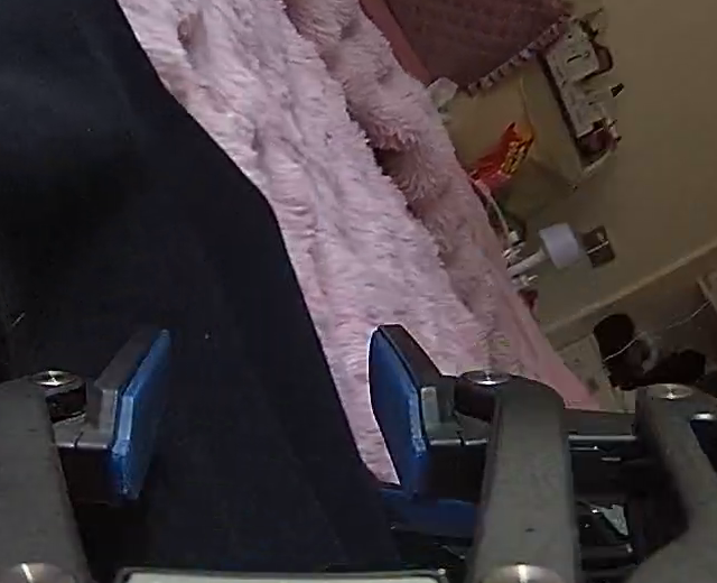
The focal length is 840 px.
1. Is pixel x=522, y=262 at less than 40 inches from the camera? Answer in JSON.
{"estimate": false}
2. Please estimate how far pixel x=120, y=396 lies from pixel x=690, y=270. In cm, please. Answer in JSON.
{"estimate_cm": 293.0}
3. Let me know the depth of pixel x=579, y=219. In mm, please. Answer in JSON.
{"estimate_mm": 2629}
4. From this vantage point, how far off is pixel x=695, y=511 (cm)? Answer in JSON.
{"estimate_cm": 7.5}
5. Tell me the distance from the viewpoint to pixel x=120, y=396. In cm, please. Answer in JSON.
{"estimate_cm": 10.6}
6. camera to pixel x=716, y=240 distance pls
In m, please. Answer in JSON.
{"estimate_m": 2.740}
